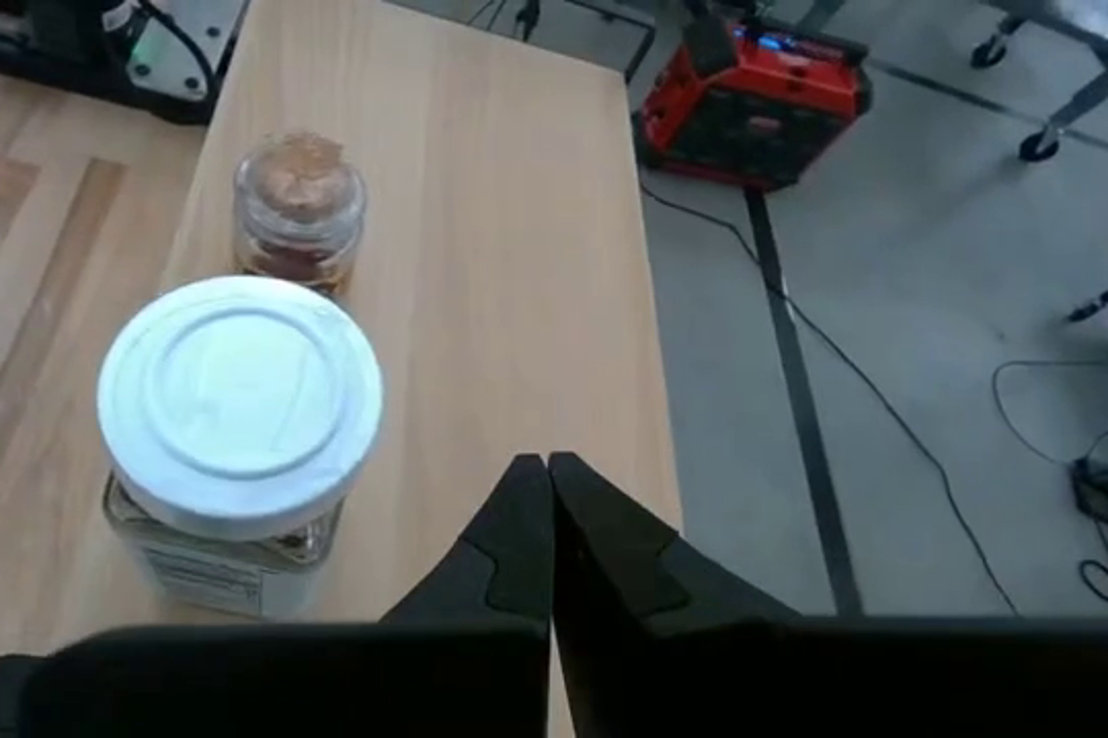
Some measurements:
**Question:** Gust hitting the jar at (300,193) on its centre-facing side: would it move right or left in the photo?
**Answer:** left

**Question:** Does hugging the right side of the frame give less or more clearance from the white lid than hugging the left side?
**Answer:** more

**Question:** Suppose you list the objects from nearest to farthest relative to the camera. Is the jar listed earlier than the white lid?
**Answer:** no

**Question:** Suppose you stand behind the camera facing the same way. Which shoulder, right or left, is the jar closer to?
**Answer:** left

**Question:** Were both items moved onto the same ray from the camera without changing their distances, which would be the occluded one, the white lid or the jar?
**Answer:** the jar

